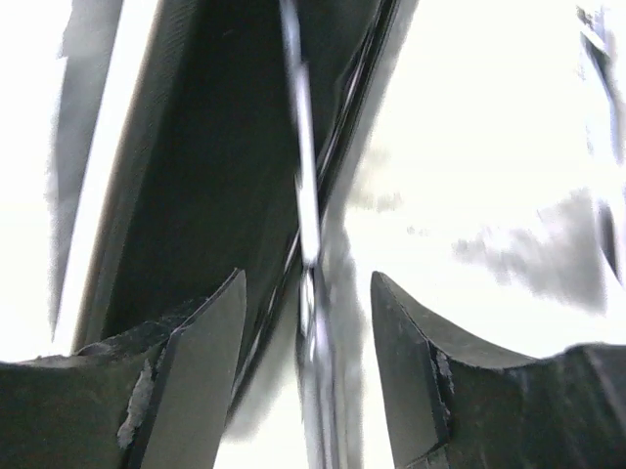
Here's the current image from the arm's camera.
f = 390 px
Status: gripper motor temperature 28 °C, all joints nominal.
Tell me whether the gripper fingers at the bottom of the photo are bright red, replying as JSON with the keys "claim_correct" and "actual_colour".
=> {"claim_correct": false, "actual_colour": "black"}
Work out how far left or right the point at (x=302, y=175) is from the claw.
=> left: 3 mm
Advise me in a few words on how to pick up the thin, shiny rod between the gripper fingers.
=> Grip gently across its narrow width.
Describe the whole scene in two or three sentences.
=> Two black gripper fingers reach in from the bottom of a blurry, brightly lit view. A long, thin, shiny rod-like object runs upward from between them, crossing a dark area with a pale strip along its left side. The surface to the right is bright white with grey shadows, and another slender object is partly visible at the right edge.
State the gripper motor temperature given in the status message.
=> The gripper motor temperature is 28 °C.
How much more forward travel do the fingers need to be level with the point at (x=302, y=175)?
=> 47 mm
